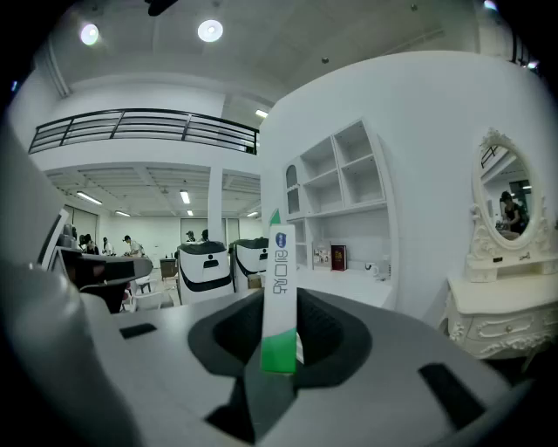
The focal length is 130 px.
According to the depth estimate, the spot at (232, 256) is 6 ft from the camera.
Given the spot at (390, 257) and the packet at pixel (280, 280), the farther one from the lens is the spot at (390, 257).
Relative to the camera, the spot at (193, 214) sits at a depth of 14 ft.
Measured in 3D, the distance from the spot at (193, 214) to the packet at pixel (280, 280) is 18 ft.
